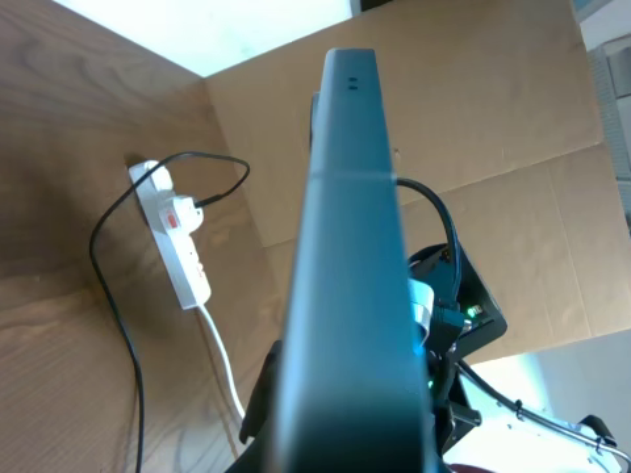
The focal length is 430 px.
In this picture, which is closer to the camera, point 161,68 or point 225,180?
point 161,68

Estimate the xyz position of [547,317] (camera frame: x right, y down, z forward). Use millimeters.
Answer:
(518, 180, 924)

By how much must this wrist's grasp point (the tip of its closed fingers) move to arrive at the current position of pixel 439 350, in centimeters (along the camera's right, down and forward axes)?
(7.7, 4.0, 18.0)

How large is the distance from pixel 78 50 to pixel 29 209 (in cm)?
26.1

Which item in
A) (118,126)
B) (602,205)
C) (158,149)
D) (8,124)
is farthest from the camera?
(602,205)

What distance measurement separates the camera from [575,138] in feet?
2.78

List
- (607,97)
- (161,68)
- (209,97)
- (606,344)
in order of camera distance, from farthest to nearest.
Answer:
1. (606,344)
2. (607,97)
3. (209,97)
4. (161,68)

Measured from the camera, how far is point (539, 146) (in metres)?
0.86

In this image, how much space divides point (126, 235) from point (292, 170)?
1.668 feet

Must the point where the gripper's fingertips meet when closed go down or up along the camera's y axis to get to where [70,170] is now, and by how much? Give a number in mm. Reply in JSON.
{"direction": "up", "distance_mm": 106}

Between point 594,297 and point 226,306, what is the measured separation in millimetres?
777

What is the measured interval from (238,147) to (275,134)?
94mm

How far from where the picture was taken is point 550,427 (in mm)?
350

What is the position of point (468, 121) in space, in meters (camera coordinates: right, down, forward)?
(0.322, -0.242, 0.881)

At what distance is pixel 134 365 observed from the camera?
0.48 meters

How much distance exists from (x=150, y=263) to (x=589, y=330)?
90.8 cm

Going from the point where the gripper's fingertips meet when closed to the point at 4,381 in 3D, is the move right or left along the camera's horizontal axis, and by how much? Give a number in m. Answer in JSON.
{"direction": "left", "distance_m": 0.238}

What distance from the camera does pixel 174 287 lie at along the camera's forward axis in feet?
1.98

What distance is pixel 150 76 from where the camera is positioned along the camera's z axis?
2.393ft

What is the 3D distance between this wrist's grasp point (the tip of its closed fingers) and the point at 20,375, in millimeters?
351

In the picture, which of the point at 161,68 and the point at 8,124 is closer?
the point at 8,124

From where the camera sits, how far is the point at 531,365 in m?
3.54

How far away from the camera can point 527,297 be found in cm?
92.5

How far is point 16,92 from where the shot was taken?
431 mm

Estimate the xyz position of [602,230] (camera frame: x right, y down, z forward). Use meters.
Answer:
(0.610, -0.013, 0.870)

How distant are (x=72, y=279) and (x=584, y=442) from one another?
0.49 meters

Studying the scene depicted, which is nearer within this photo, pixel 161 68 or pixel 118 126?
pixel 118 126
